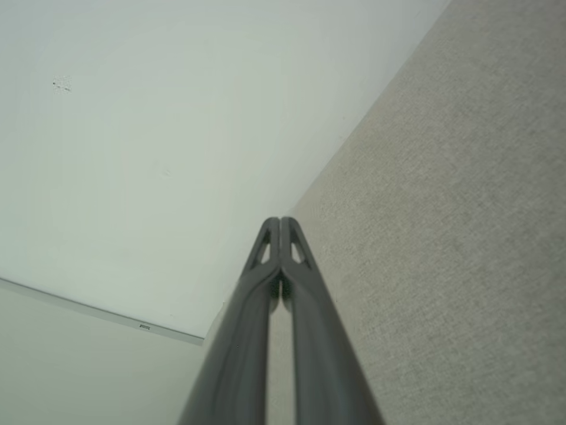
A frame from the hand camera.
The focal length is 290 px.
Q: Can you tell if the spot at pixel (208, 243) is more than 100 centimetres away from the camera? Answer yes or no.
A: No.
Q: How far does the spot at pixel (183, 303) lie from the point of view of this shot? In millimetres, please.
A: 1007 millimetres, roughly.
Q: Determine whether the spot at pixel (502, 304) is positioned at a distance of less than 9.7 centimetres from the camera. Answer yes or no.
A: No.
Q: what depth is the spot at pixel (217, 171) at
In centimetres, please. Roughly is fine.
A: Maybe 68 centimetres.
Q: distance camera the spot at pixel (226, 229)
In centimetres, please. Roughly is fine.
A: Looks like 79 centimetres.
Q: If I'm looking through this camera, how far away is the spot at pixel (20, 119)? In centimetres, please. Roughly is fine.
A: That's 59 centimetres.
